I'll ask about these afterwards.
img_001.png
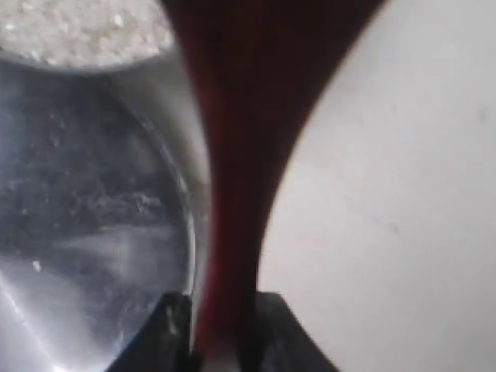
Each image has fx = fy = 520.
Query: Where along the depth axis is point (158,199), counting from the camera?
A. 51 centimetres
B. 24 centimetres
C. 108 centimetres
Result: B.
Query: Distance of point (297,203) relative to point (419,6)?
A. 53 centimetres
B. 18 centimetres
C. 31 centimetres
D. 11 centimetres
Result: D.
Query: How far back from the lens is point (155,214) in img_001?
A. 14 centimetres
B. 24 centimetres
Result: B.
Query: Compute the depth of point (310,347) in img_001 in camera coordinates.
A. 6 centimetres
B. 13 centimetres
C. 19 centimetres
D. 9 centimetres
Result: D.
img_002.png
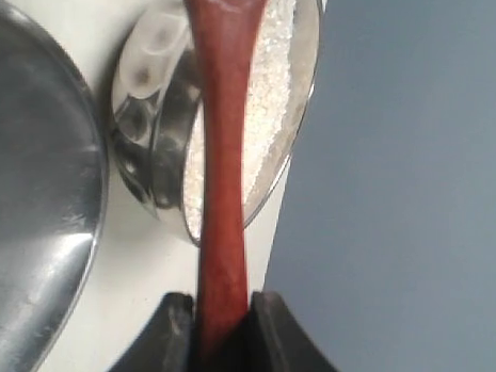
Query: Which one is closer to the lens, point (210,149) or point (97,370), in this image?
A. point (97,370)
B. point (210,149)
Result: B.
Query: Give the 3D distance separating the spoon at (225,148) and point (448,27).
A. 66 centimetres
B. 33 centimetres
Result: A.
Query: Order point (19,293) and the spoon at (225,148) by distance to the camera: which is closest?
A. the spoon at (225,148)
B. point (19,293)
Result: A.
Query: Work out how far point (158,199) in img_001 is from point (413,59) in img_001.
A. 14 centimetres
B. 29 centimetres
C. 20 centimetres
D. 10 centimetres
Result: A.
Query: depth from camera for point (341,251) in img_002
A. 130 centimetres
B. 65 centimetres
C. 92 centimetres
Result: C.
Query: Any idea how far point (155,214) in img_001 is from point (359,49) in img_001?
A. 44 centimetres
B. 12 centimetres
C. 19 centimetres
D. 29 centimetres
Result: B.
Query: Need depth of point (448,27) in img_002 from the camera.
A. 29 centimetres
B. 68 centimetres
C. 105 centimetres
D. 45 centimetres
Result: B.
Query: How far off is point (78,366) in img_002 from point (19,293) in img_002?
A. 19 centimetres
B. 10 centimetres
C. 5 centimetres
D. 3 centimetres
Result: B.
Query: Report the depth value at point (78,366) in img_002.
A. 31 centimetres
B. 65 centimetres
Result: A.
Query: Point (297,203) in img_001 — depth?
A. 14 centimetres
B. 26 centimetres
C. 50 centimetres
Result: B.
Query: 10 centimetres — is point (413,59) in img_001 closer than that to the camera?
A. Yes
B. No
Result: B.
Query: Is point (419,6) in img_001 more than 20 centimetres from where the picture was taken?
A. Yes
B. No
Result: A.
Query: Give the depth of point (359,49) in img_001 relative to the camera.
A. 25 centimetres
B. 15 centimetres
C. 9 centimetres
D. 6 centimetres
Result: A.
